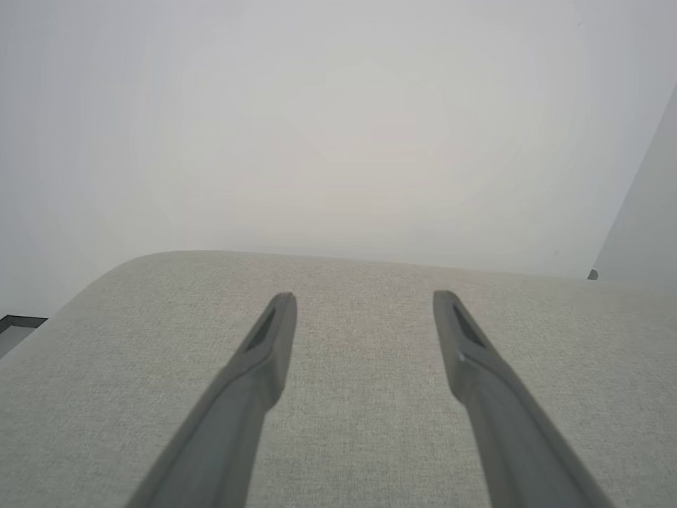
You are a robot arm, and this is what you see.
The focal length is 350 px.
Using depth, how far is the surface at (252, 133) from the surface at (457, 248)? Tell me briefly. Answer: I get 19.2 inches.
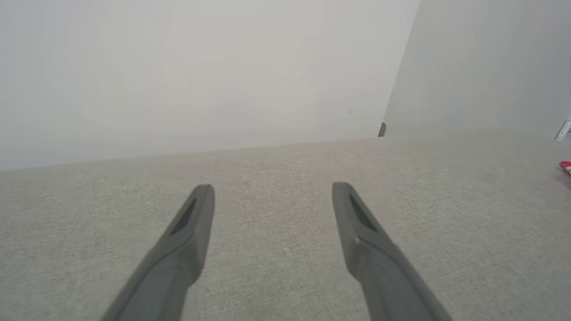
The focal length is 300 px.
Using depth, how far is the surface at (528, 25) from the surface at (203, 160)? Tell me briefly. Answer: I get 39.8 inches.
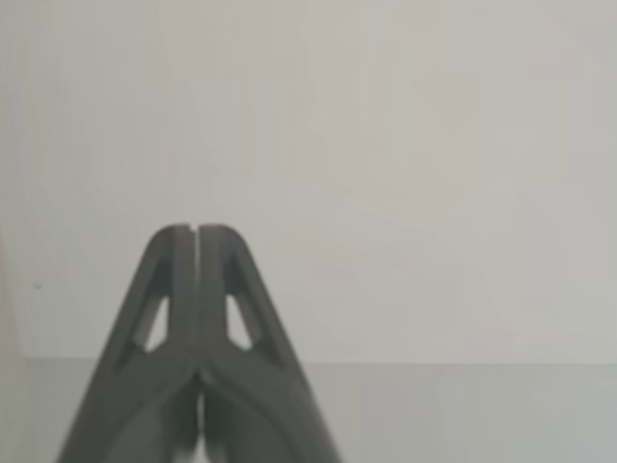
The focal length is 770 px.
Using depth, how far is the surface at (559, 427) from the surface at (73, 314)? Tell me briefly. Answer: I get 22.0 inches.
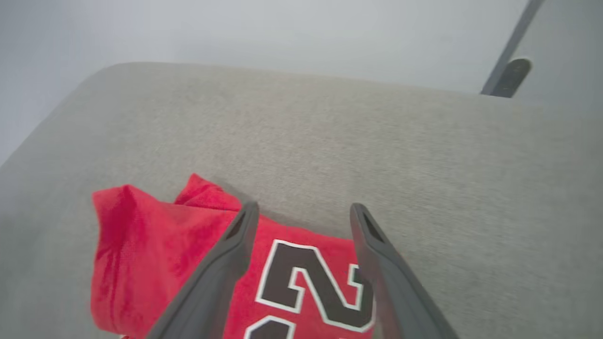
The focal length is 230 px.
Using depth, how far is the surface at (532, 318) from the surface at (69, 185)? Tell me briefly. Answer: I get 20.8 inches.
